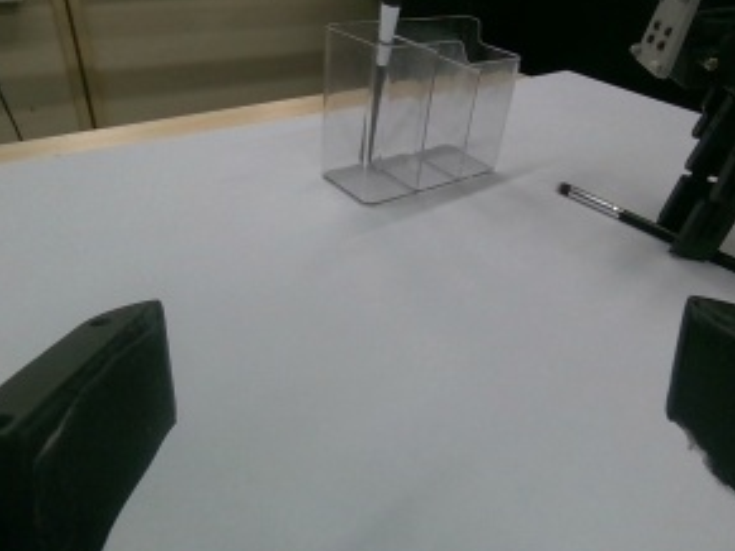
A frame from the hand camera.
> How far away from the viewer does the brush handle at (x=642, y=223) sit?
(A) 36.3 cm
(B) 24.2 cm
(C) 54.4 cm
A
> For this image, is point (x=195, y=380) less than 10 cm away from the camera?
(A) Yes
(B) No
B
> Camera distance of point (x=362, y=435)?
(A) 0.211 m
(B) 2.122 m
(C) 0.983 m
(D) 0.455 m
A
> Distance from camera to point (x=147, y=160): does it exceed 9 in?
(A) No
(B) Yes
B
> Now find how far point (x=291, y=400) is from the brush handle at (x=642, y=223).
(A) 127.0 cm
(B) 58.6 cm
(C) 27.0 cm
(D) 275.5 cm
C
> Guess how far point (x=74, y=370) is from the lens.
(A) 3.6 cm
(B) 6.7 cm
B
